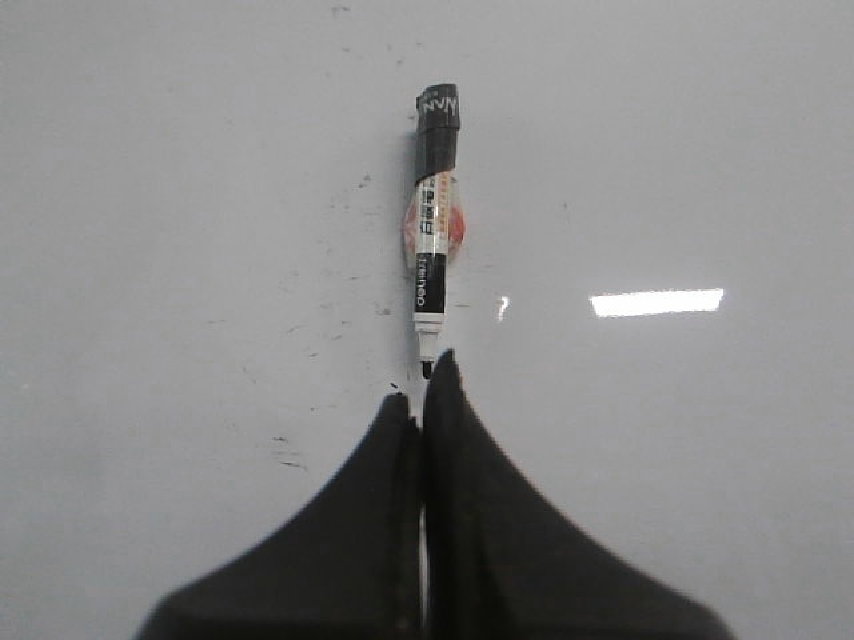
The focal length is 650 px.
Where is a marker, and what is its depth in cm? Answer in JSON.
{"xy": [434, 227], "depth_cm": 30.6}
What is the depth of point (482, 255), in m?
0.33
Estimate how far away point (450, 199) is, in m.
0.31
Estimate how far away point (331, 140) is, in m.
0.34
